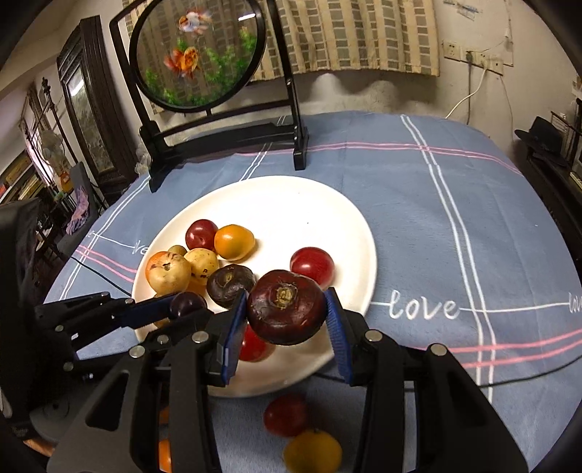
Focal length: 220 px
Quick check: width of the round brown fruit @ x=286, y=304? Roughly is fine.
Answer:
4 cm.
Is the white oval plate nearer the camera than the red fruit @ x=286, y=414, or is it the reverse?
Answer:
The red fruit.
